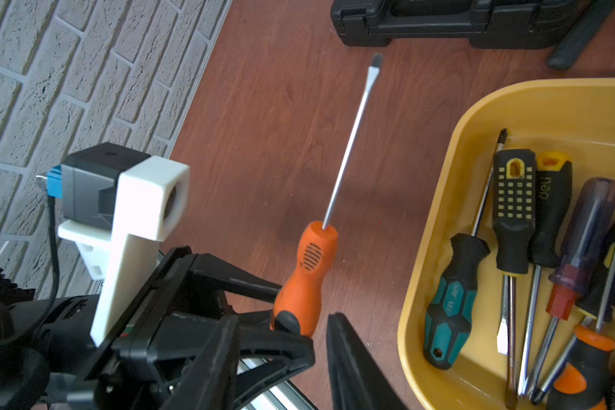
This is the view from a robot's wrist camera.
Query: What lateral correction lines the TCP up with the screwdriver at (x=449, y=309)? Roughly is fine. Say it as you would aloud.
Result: Thirteen centimetres right
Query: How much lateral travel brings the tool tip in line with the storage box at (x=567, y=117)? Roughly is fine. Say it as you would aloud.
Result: Twenty-three centimetres right
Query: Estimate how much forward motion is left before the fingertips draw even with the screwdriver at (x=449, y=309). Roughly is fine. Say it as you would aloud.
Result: Eight centimetres
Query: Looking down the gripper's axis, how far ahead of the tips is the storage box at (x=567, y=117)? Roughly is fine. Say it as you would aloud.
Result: Fifteen centimetres
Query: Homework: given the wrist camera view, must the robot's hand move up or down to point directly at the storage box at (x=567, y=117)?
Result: Up
